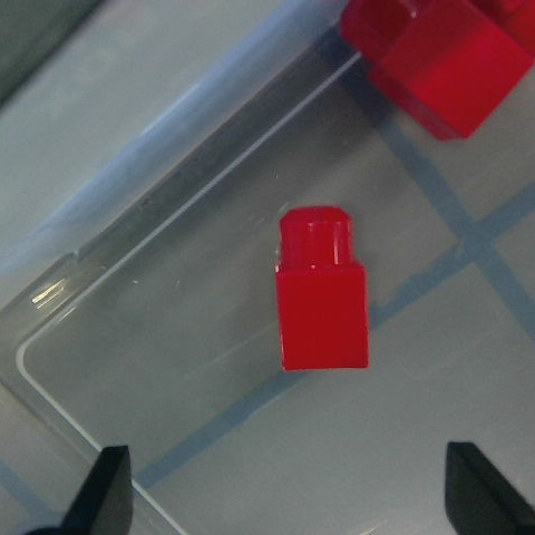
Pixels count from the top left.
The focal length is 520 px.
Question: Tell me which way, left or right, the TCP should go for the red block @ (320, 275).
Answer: right

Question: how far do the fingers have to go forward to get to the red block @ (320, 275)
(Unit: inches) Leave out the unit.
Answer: 1.0

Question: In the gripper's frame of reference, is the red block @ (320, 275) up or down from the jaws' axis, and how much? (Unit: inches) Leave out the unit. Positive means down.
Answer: -2.1

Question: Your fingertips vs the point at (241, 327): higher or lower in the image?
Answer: lower

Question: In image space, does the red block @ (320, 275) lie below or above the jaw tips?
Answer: above

